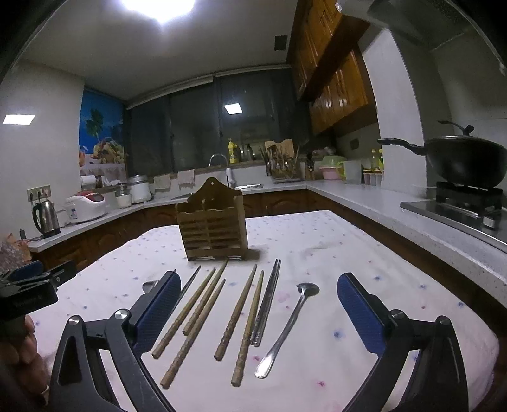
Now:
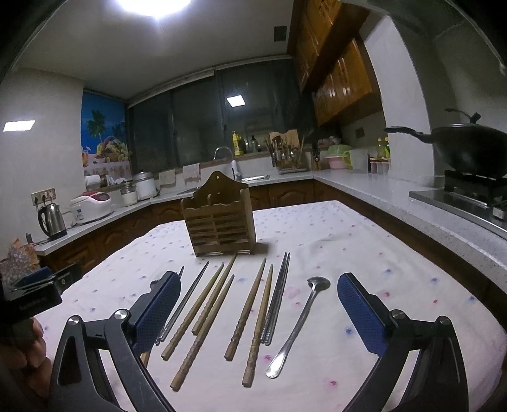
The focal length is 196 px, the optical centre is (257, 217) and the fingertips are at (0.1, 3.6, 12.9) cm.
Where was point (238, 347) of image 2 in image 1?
[227, 348]
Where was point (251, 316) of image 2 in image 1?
[241, 318]
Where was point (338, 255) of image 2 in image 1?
[328, 263]
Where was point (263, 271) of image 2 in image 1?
[254, 276]
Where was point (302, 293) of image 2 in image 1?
[291, 297]
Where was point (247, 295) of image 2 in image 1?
[238, 298]
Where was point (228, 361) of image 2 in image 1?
[218, 361]
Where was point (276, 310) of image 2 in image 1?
[266, 313]
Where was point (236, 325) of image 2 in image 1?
[226, 327]
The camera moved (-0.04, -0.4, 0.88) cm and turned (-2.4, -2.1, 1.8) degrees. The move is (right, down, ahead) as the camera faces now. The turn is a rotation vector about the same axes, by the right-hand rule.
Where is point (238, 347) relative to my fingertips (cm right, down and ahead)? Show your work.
Same point in image 1: (227, 348)
Lens distortion: large, but it mostly cancels out here
Without the rotation = (227, 348) rotated by (2.4, 2.1, -1.8) degrees = (239, 337)
Parallax in y = 337 − 347 = -10 px
Pixels from centre = 337 − 217 = 120 px
Depth = (focal length × move down − pixels from centre × move ahead) ÷ parallax = (196 × (-0.4) − 120 × 0.88) ÷ (-10) = (-78.4 − 105.6) ÷ (-10) = -184 ÷ (-10) = 18.4 cm
Right of the camera ≈ -2.2 cm
Down from the camera ≈ 14.7 cm
From the fingertips = (right, down, depth) − fingertips = (-2.2, 14.7, 18.4) − (0.1, 3.6, 12.9) = (-2.3, 11.1, 5.5) cm
Between the fingers? no
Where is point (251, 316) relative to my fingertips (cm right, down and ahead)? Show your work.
Same point in image 1: (241, 318)
Lens distortion: too large to triangulate
Estimated depth ≈ 23.1 cm
Right of the camera ≈ -0.7 cm
Down from the camera ≈ 12.9 cm
From the fingertips = (right, down, depth) − fingertips = (-0.7, 12.9, 23.1) − (0.1, 3.6, 12.9) = (-0.8, 9.3, 10.2) cm
Between the fingers? no
